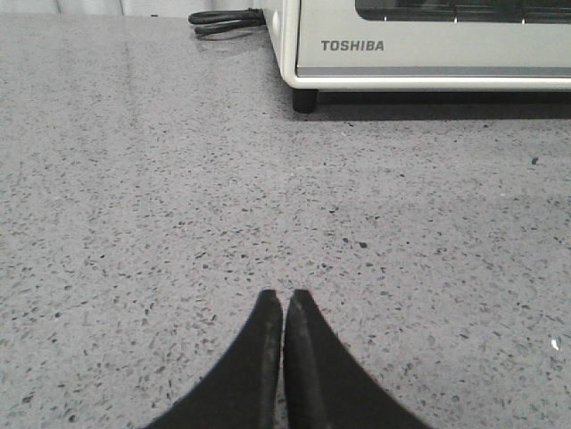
Q: Depth estimate for the surface at column 14, row 316, please.
A: About 0.172 meters from the camera.
Q: Give the depth of the surface at column 217, row 94 relative to the camera.
A: 0.358 meters or so.
Q: what depth is the surface at column 299, row 232 at
A: It's roughly 0.214 meters from the lens.
Q: Depth estimate for the surface at column 196, row 350, please.
A: It's about 0.160 meters away.
Q: the camera and the surface at column 10, row 271 less than 0.1 meters apart?
A: No
